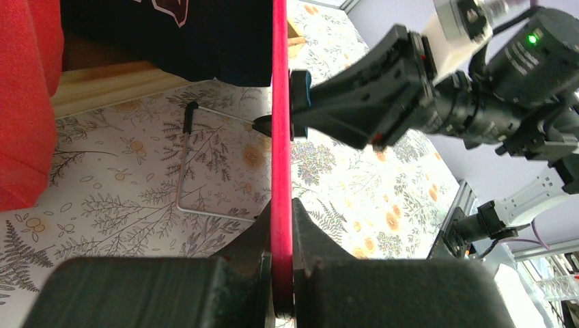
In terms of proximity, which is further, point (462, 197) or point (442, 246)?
point (462, 197)

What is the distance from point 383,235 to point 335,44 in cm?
54.0

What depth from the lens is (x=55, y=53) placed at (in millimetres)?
211

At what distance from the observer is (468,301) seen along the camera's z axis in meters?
0.032

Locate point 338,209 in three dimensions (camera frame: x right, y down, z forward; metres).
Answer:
(0.080, 0.072, 0.497)

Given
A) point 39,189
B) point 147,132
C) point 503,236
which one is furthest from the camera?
point 503,236

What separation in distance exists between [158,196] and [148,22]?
0.580 feet

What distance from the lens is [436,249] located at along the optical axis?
0.645 m

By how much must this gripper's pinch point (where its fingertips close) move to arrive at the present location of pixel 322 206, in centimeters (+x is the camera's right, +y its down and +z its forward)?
(5.4, 4.4, 32.6)

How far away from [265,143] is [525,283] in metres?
0.958

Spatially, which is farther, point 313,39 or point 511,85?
point 313,39

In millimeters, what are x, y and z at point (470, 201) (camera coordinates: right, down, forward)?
(579, 111, 937)

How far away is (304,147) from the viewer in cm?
51.4

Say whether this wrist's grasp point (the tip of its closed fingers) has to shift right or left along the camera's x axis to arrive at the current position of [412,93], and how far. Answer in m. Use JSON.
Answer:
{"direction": "right", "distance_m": 0.098}

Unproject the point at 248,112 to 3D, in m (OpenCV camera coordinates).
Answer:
(-0.067, -0.085, 0.463)

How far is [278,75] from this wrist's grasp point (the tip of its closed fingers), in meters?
0.068

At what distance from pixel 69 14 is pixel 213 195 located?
0.785 ft

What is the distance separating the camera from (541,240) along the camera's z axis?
904 millimetres

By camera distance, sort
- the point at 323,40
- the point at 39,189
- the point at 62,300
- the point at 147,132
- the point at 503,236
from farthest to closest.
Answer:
the point at 323,40
the point at 503,236
the point at 147,132
the point at 39,189
the point at 62,300

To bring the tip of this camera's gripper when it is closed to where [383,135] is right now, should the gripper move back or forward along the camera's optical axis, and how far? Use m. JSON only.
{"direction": "forward", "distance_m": 0.135}

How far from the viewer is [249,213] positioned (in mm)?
378

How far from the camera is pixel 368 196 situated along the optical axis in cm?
57.4

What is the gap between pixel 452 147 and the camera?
992mm

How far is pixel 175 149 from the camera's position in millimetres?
351

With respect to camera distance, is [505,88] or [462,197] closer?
[505,88]

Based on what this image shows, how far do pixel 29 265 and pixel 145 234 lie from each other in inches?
3.43

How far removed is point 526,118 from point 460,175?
0.825m
